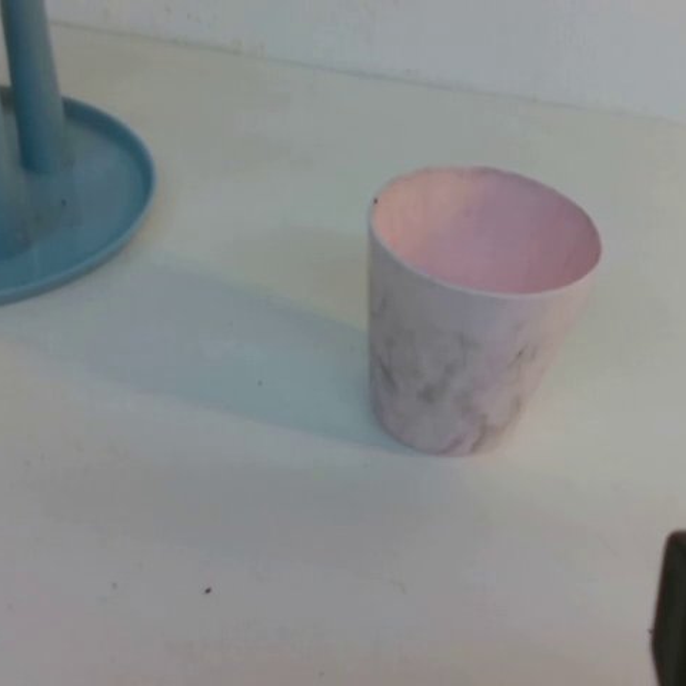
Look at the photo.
[request] Is the breadth of the pink cup smaller than 20 cm? (yes/no)
[reply] yes
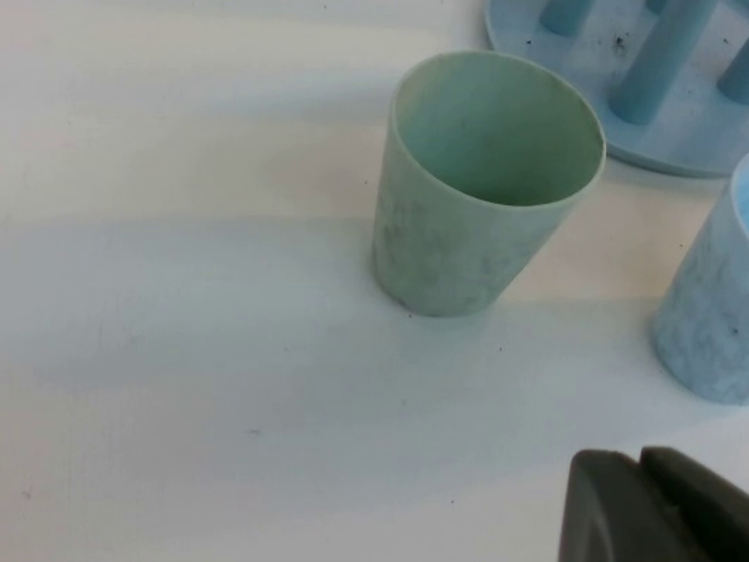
[request] Is the breadth of the cup located at (494, 143) smaller than 4 cm? (yes/no)
[reply] no
